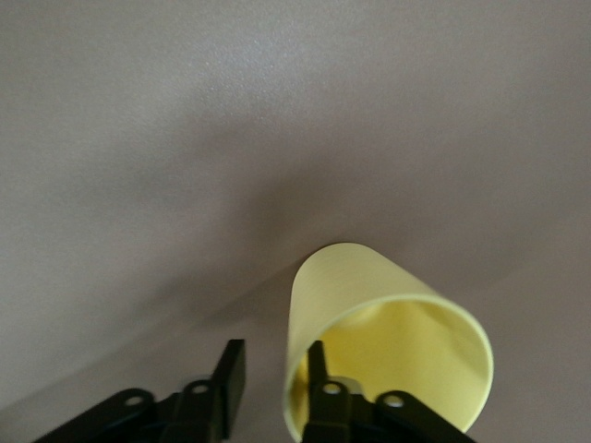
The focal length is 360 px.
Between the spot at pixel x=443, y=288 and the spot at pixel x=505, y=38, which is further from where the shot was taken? The spot at pixel x=443, y=288
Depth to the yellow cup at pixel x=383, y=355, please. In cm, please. 20.0 cm
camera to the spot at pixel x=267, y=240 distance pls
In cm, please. 19.6 cm
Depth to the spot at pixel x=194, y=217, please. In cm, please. 18.6 cm
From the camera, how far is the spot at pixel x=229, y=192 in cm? 18.5 cm
